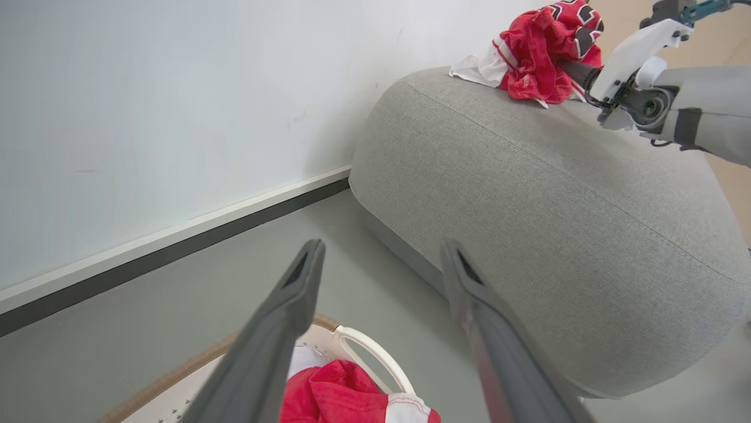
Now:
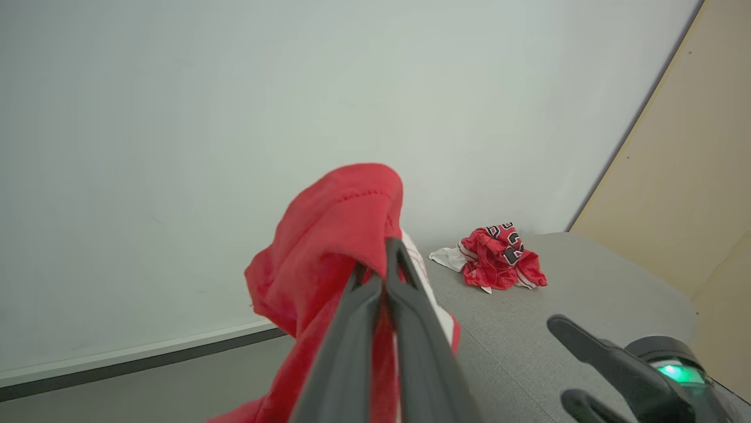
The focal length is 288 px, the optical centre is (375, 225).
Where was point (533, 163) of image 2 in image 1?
out of view
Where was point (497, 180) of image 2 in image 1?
out of view
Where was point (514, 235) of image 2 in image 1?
[586, 9]
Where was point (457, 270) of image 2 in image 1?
[495, 84]
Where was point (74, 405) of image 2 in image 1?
out of view
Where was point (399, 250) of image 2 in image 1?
on the gripper
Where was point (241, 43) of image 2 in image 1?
out of view
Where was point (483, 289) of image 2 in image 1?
[539, 102]
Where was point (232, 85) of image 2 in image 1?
out of view
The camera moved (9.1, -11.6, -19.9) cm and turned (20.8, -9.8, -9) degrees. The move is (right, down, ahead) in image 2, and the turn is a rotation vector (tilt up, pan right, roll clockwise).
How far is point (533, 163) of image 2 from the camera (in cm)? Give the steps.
Match in image 1: out of view, so can't triangulate
Estimated depth ≈ 104.6 cm
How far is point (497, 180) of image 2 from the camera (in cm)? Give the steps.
Match in image 1: out of view, so can't triangulate
Estimated depth ≈ 96.7 cm
